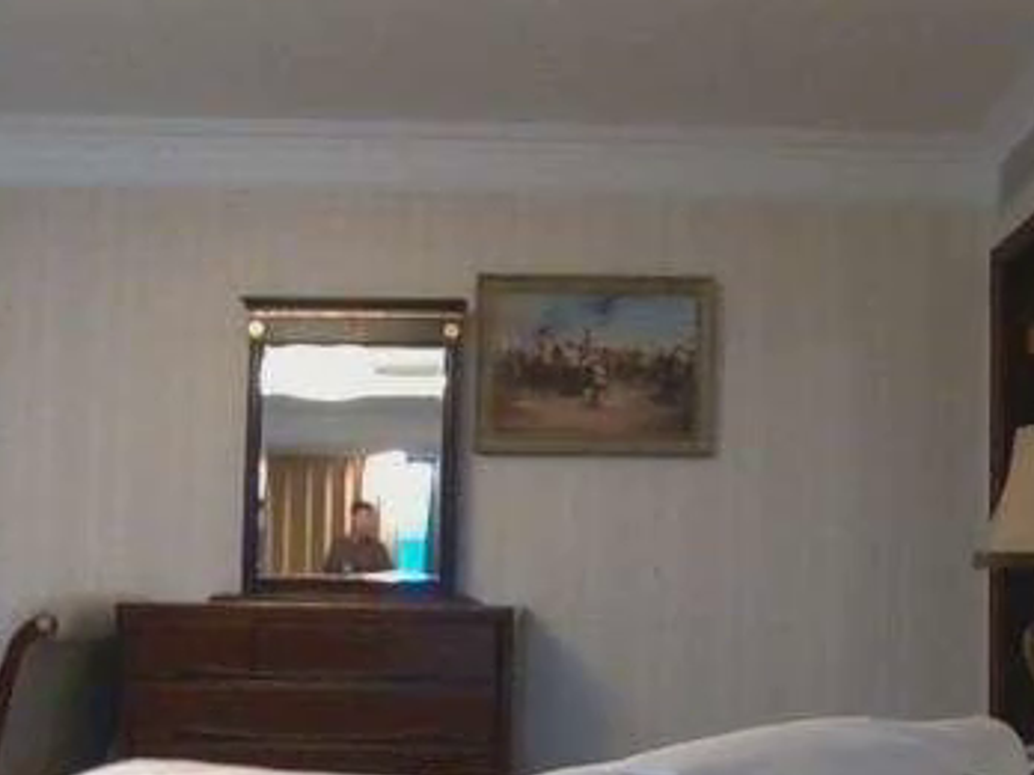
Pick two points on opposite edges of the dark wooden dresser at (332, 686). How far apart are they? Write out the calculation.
True span ≈ 109.8 cm
Edge pixels: (124, 682), (510, 691)
Span in the image = √((510 - 124)² + (691 - 682)²) = 386 px
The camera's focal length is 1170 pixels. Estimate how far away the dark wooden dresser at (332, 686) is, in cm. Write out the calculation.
Depth = focal length × true span / span in the image = 1170 × 109.8 / 386 = 332.8 cm
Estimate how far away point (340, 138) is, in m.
3.876
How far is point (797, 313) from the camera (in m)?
3.890
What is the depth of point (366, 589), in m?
3.777
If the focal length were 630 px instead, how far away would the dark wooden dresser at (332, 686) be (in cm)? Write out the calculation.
Depth = focal length × true span / span in the image = 630 × 109.8 / 386 = 179.2 cm
